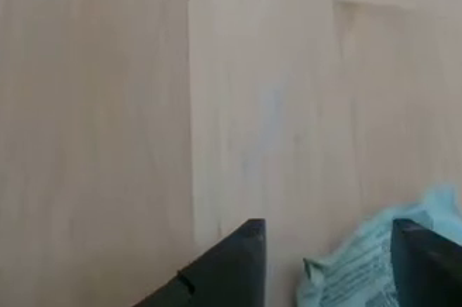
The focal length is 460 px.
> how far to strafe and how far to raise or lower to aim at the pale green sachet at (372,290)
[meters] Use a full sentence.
Centering the claw on the pale green sachet at (372,290) means moving it 0.013 meters right and 0.019 meters down.
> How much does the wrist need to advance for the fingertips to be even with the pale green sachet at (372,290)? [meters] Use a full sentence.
To be level with the pale green sachet at (372,290), the gripper must still advance 0.005 meters.
